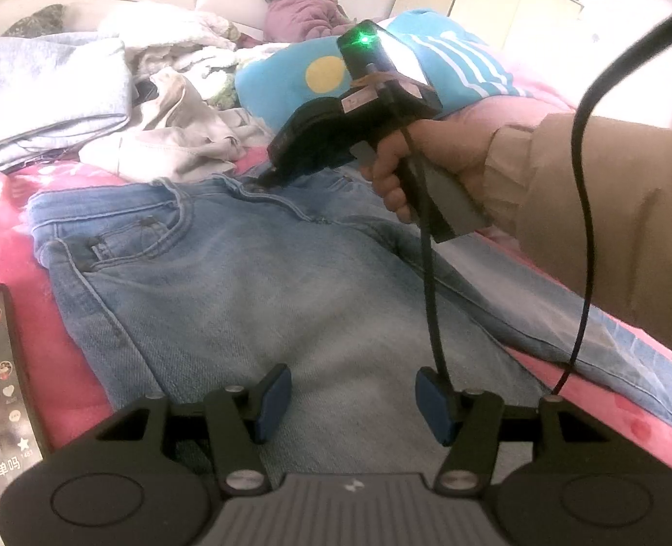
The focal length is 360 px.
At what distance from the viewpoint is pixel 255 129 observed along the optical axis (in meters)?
0.53

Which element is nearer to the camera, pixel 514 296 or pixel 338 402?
pixel 338 402

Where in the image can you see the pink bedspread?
(4, 209)

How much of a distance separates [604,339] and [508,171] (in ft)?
0.80

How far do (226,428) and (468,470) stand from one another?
0.178ft

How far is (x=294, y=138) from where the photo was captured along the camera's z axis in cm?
24.5

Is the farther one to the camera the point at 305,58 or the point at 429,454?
the point at 305,58

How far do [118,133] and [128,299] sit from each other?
0.779 feet

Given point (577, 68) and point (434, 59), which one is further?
point (577, 68)

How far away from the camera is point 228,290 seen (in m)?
0.18

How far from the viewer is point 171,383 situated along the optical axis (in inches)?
4.72

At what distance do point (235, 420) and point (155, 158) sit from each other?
0.30 metres

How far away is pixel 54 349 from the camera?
0.12 metres

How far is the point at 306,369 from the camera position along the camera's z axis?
15.0 centimetres

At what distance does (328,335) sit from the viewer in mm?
169

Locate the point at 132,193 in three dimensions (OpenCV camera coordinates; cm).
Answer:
(-15.2, -6.0, 23.5)

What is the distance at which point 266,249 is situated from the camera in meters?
0.22

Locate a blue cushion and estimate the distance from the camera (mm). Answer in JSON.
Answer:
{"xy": [311, 77], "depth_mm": 434}

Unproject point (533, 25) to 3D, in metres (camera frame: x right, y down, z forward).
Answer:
(1.088, -1.423, 1.464)

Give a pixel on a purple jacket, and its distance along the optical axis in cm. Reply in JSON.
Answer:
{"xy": [300, 12], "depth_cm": 74.7}
